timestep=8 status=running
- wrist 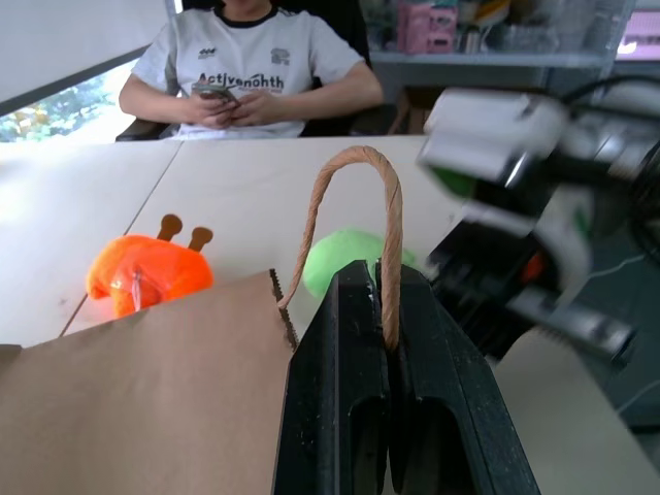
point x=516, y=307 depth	6.6 inches
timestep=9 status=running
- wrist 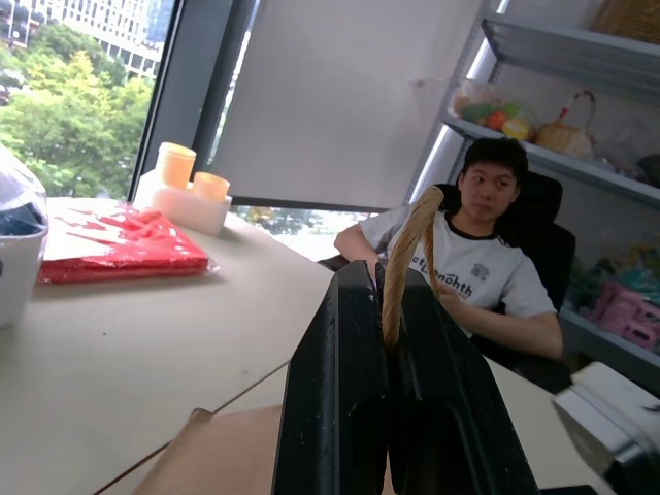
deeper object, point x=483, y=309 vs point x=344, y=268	point x=483, y=309
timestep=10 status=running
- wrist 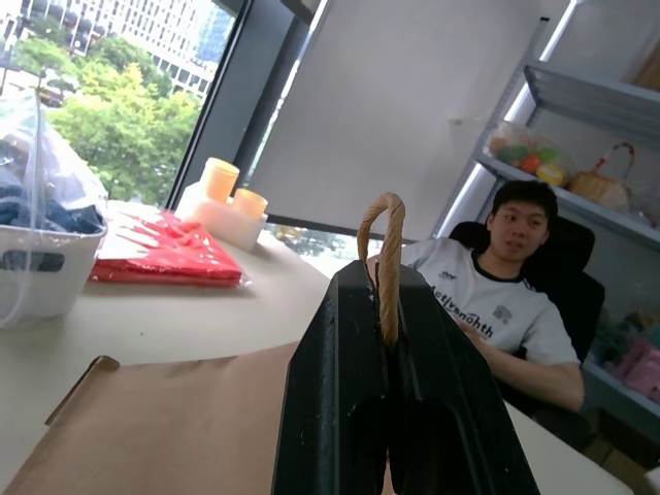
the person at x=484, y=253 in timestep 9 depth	44.6 inches
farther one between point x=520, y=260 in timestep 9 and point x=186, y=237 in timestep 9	point x=520, y=260 in timestep 9
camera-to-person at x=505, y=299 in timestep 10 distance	43.6 inches
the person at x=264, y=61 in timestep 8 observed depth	39.5 inches
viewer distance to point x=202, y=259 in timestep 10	21.7 inches
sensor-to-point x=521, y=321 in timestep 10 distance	42.6 inches
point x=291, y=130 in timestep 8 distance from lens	38.9 inches
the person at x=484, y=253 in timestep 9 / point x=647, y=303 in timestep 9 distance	25.3 inches
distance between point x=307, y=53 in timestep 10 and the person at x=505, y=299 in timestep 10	33.2 inches
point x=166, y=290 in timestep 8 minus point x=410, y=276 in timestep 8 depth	9.7 inches
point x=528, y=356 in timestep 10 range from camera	41.6 inches
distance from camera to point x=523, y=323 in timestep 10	42.6 inches
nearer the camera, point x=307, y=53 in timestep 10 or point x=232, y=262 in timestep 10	point x=232, y=262 in timestep 10
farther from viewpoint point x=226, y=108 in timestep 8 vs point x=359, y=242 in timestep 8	point x=226, y=108 in timestep 8
